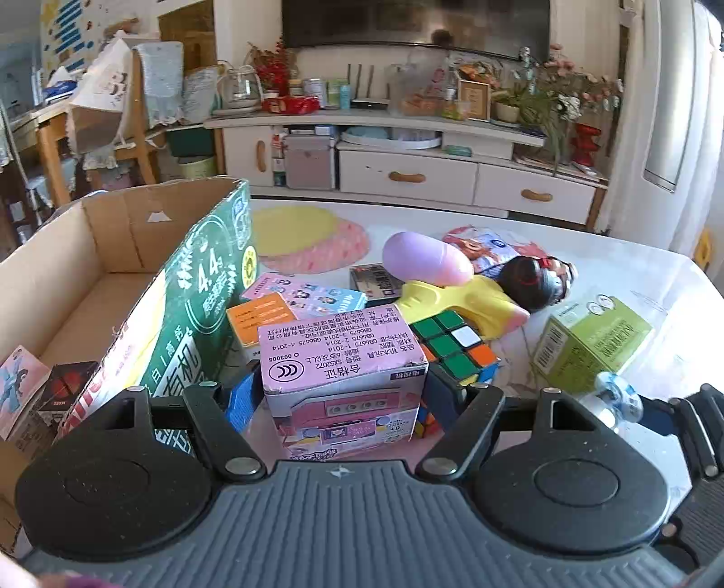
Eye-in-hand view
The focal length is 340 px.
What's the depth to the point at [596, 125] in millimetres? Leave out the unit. 1056
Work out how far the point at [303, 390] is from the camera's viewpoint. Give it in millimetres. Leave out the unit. 110
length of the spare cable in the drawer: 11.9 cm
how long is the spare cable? the spare cable is 11.9 cm long.
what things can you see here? there's a big cardboard box, several small boxes, a puzzle cube, some toys, a black gripper, and a cabinet with a tv above it.
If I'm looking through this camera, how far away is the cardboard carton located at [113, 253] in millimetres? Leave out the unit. 289
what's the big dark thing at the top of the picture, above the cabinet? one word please tv
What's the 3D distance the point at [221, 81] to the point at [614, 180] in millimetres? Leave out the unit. 1749
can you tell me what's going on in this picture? a black gripper is holding a small pink box over a white table scattered with toys and little boxes, with a living room behind it.
